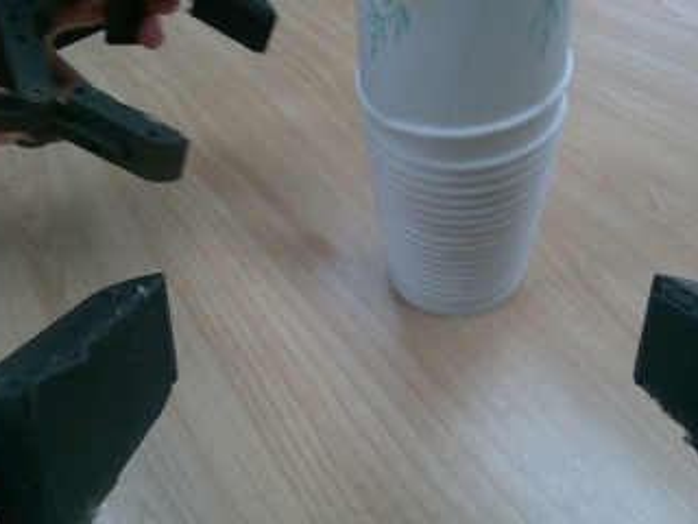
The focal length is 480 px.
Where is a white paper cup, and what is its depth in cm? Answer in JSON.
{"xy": [463, 60], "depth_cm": 12.7}
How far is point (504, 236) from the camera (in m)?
0.186
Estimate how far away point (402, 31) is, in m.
0.127
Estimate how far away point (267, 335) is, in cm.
24.0
